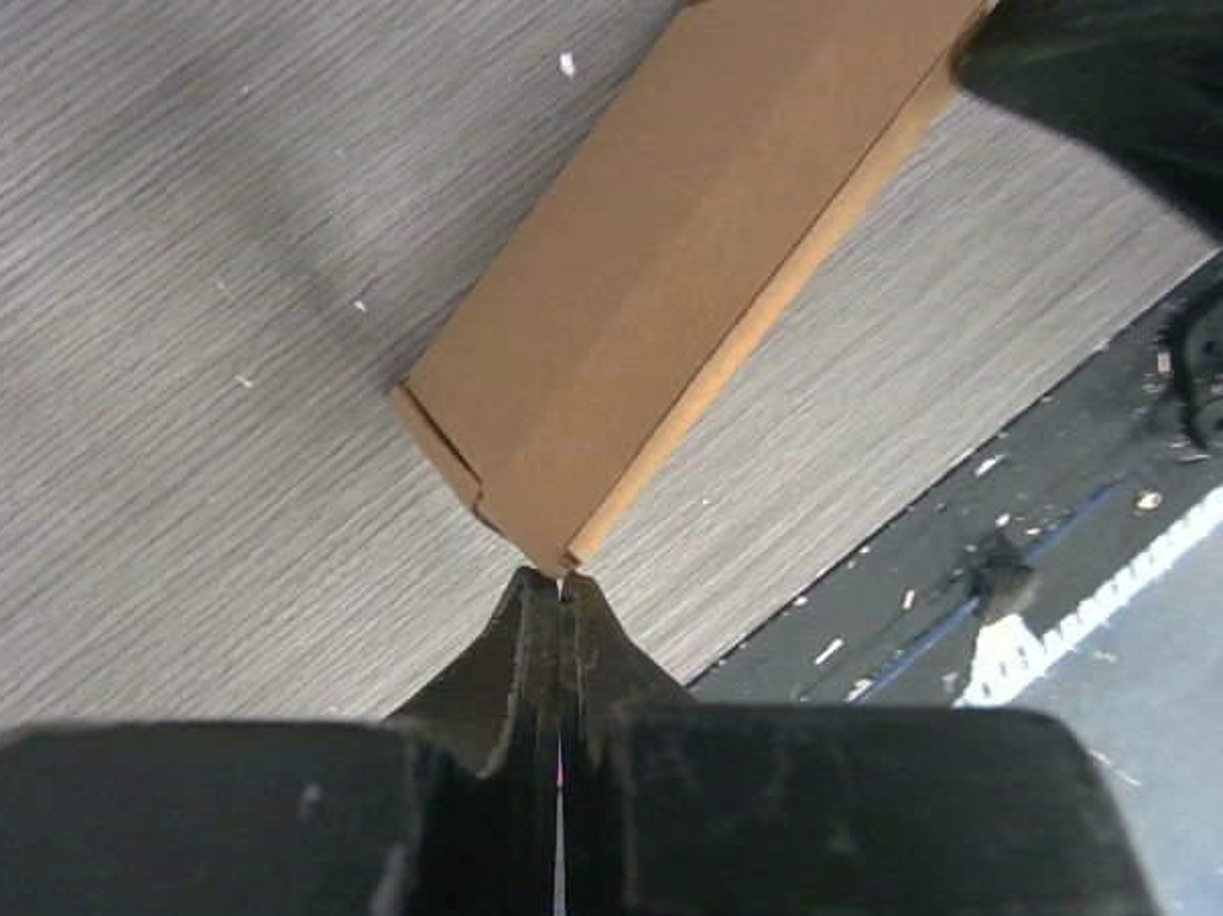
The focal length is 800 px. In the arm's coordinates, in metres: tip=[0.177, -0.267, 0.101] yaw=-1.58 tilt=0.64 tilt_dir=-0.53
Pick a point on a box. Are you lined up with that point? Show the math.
Box: pixel (768, 112)
Spot straight below the gripper: (451, 462)
Offset right in the image ≈ 0.053 m
Offset up in the image ≈ 0.086 m
Image right, in the arm's axes = (cos(yaw), sin(yaw)) = (cos(-1.58), sin(-1.58)) = (-0.009, -1.000)
Image up, in the arm's axes = (-sin(yaw), cos(yaw)) = (1.000, -0.009)
Move = offset right · image right + offset up · image up = 0.053 · (-0.009, -1.000) + 0.086 · (1.000, -0.009) = (0.086, -0.054) m
Goal = tip + move = (0.177, -0.267) + (0.086, -0.054) = (0.263, -0.321) m
Distance to move = √(0.086² + (-0.054)²) = 0.102 m
Lined up (within 0.02 m)? 0.102 ≥ 0.02, so no
